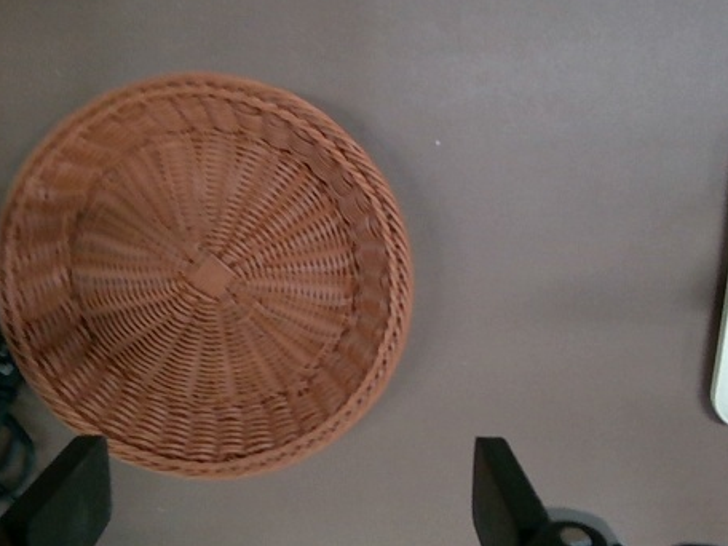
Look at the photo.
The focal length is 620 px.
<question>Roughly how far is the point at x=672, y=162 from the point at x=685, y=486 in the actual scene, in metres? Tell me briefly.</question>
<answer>Best guess: 0.286m.</answer>
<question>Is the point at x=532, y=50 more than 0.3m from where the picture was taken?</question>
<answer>Yep</answer>
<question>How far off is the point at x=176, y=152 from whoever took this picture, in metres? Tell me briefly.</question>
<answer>That's 0.446m.</answer>
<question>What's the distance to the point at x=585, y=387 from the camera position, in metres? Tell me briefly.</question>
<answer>It's about 0.529m away.</answer>
